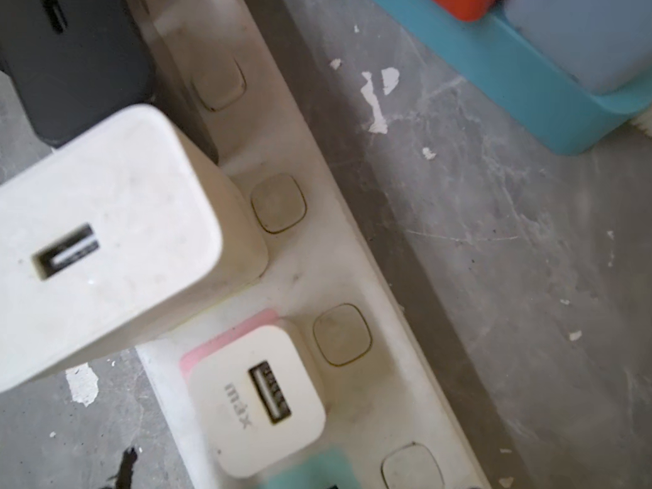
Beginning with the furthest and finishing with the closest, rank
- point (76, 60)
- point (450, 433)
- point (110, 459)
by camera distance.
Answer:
point (110, 459) > point (450, 433) > point (76, 60)

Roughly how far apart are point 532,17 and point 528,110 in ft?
0.116

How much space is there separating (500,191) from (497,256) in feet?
0.072

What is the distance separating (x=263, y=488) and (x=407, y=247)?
0.293ft

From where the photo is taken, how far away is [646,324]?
0.512ft

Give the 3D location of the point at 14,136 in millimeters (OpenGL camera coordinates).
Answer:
(-129, 42, -165)

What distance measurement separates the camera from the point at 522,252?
159mm

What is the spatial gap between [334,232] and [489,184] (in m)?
0.067

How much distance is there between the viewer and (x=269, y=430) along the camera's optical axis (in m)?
0.089

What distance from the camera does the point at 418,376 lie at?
0.402 ft

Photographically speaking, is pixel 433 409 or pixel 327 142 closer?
pixel 433 409

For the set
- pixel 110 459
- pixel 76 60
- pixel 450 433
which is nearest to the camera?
pixel 76 60

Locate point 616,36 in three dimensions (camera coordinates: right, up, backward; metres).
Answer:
(0.069, 0.046, -0.114)

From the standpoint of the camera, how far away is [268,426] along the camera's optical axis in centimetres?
8.9

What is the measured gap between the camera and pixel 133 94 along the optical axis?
8.2cm

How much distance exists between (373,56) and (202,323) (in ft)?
0.371

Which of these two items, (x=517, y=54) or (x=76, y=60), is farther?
(x=517, y=54)

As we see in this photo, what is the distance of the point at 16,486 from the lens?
0.479 feet

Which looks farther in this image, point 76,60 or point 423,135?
point 423,135

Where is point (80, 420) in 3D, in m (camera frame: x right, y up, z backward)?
(-0.094, -0.063, -0.150)

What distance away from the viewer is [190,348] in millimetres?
123

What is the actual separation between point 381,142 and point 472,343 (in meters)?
0.075

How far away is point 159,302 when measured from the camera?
2.79 inches
